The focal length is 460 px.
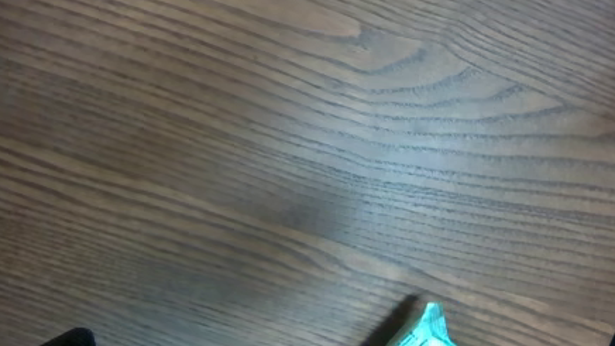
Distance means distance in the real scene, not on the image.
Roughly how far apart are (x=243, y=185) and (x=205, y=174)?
22 millimetres

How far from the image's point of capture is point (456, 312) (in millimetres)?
271

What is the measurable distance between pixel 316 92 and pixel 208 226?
0.318 feet

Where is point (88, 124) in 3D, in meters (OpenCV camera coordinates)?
(-0.119, -0.026, 0.254)

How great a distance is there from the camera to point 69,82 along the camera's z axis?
25.2 cm

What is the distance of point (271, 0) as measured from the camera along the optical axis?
256mm

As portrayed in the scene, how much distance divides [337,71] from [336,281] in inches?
4.75

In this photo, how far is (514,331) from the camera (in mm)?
273

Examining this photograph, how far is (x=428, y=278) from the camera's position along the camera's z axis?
269 mm

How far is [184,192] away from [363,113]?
0.11m

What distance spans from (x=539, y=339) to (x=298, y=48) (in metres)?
0.23

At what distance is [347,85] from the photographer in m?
0.26

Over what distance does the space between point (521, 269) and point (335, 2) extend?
192 mm

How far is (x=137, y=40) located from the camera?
0.25 metres

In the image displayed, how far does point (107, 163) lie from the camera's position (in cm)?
25.5

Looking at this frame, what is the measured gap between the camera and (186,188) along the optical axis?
10.16 inches

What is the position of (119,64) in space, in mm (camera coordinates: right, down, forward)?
(-101, -58, 253)

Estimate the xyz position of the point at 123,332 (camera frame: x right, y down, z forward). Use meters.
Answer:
(-0.105, 0.091, 0.260)
